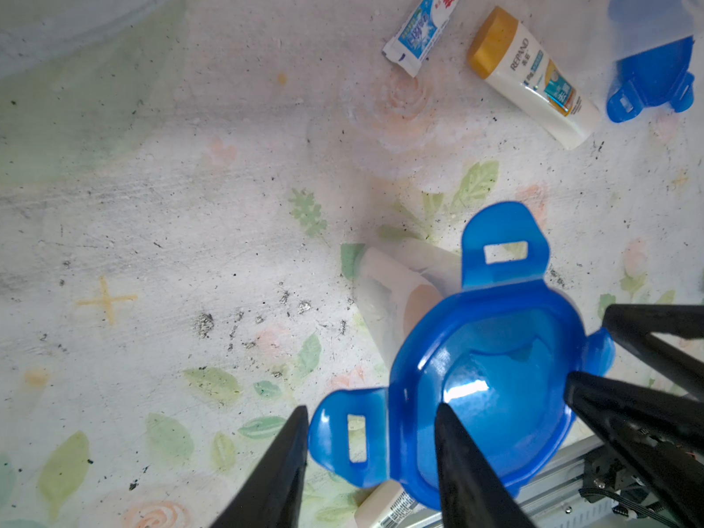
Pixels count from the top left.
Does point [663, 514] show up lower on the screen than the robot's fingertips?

Yes.

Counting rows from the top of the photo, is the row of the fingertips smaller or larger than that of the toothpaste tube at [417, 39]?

Larger.

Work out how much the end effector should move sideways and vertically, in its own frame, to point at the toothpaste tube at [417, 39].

3.0 centimeters to the right / 12.1 centimeters up.

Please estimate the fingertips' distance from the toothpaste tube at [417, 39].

22.5 centimeters.

